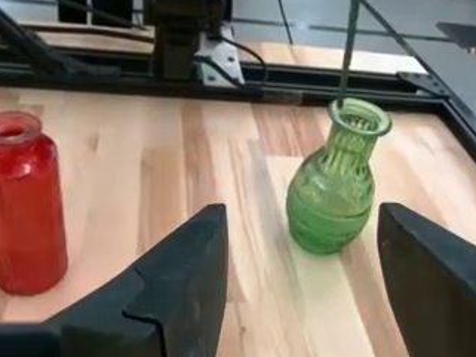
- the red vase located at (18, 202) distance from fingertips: 24.3 cm
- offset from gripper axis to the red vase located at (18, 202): 15.9 cm left, then 8.1 cm down
